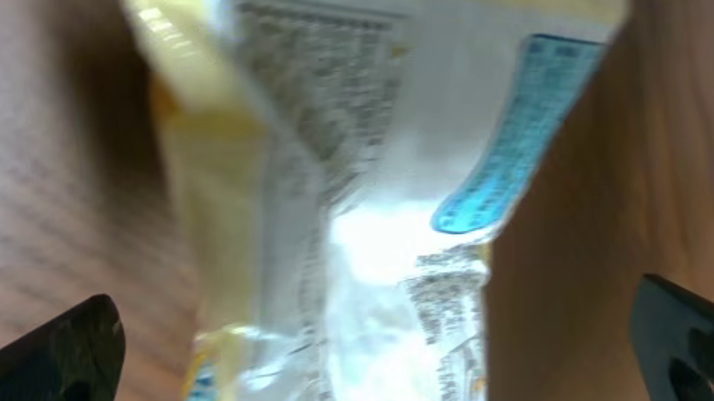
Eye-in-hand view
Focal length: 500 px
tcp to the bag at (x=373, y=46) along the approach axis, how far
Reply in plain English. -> Roughly 2.7 cm.
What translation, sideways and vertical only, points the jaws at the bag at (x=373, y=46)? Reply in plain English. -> Just 0.2 cm to the right and 4.9 cm up.
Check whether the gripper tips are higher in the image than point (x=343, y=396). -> Yes.
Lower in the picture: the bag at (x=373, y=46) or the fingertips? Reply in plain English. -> The fingertips are lower in the picture.
